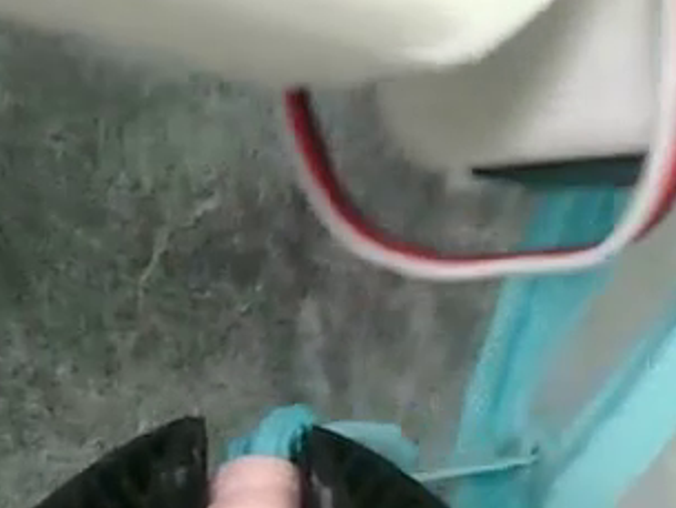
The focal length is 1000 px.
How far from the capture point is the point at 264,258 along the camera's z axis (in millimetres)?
238

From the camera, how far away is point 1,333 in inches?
8.78

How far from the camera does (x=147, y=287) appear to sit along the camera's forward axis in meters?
0.23

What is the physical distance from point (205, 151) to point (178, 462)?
127 mm

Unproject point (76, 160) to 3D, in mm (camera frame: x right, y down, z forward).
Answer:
(-60, -21, 228)

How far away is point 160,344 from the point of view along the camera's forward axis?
0.759 ft

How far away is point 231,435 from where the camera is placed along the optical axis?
235 millimetres

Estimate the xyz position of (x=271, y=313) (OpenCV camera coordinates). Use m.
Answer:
(-0.016, 0.014, 0.238)

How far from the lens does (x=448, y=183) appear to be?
249 millimetres

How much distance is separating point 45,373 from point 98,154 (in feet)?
0.17

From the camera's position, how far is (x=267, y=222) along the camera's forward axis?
0.24m

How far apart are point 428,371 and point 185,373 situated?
6.0cm

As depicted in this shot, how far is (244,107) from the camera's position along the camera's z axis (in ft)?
0.78

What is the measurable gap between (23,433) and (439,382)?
0.328 feet

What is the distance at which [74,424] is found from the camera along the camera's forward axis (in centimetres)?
22.6

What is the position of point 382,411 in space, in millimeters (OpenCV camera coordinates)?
(11, 39, 244)
